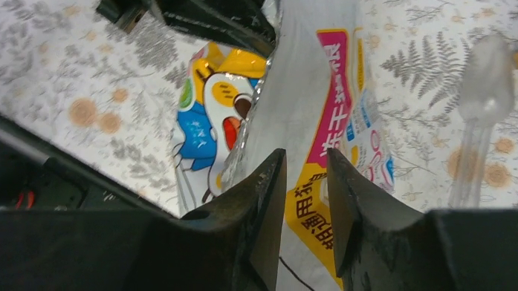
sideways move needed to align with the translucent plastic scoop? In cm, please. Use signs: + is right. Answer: +21.8
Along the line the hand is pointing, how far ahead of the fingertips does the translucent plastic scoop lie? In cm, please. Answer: 19.1
